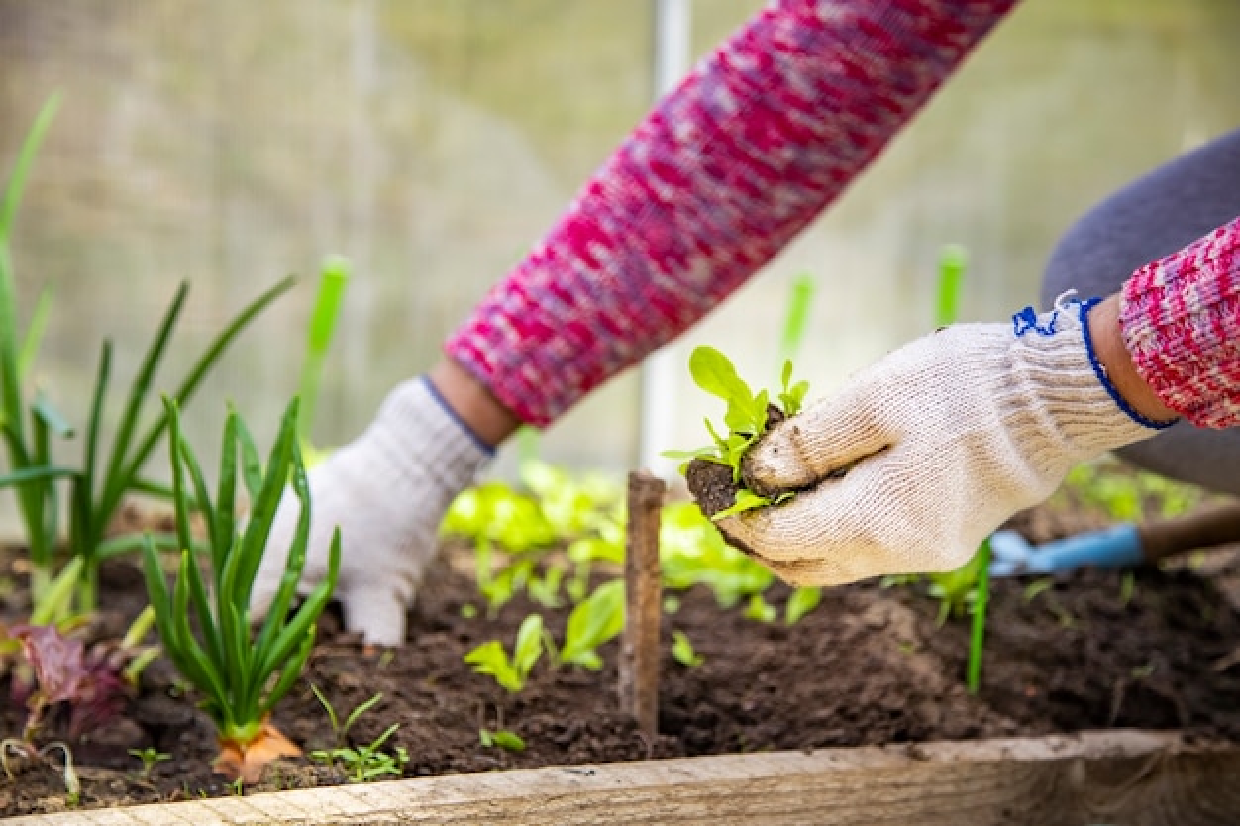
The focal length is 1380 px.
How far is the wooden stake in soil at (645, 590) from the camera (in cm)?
101.8
